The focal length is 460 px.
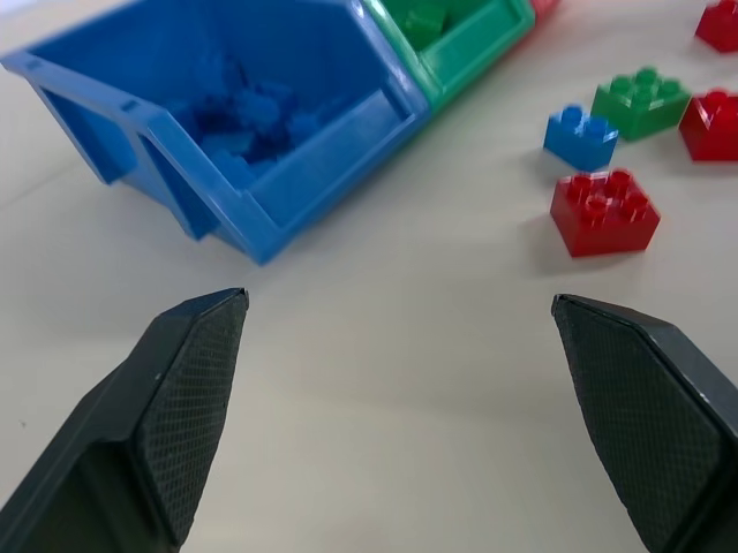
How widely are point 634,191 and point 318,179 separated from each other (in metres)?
0.133

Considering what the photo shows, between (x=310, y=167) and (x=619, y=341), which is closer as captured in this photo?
(x=619, y=341)

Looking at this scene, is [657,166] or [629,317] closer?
[629,317]

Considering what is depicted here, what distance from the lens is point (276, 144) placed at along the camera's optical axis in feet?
0.830

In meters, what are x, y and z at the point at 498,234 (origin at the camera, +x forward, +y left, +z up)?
(0.212, -0.060, 0.020)

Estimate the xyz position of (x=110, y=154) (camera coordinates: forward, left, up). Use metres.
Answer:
(0.255, 0.146, 0.069)

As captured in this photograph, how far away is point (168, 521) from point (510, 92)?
29.7 centimetres

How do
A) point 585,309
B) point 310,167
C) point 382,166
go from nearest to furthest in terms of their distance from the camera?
point 585,309 < point 310,167 < point 382,166

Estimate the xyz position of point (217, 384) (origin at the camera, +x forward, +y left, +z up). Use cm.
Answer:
(8.2, 2.7, -1.9)

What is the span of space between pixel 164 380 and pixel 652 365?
0.236 feet

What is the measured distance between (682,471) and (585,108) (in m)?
0.258

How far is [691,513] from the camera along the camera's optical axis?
6.1 centimetres

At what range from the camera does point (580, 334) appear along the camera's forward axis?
0.299 feet

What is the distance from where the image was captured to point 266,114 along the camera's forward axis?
0.260 metres

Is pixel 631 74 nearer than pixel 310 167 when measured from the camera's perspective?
No

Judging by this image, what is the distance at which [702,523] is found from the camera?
6.0 centimetres

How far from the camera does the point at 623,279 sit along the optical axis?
18.3cm

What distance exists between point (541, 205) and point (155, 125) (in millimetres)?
174

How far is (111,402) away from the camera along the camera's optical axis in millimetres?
60

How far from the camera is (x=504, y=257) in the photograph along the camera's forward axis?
0.202 metres

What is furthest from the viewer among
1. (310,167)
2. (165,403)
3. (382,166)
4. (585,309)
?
(382,166)

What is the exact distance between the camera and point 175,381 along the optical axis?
2.57 inches
